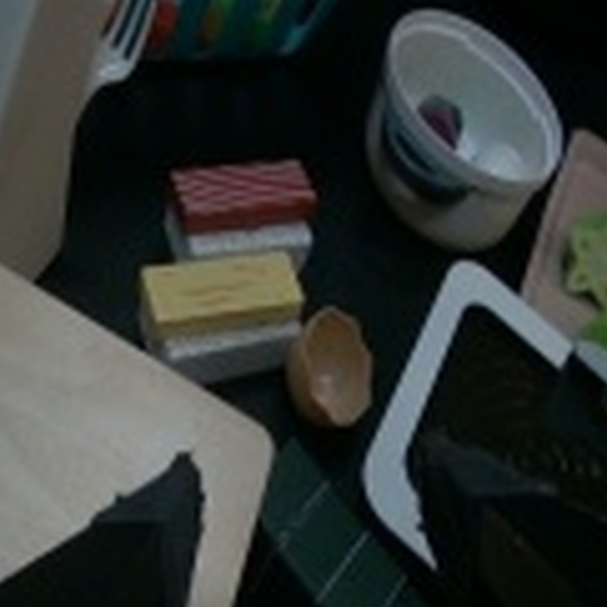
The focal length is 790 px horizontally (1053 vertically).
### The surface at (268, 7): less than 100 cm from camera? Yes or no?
yes

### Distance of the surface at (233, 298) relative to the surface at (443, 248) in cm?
~16.7 cm

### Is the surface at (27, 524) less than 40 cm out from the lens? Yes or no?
yes

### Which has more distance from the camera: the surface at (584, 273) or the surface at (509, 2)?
the surface at (509, 2)

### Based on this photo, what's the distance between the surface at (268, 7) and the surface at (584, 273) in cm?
~23.0 cm

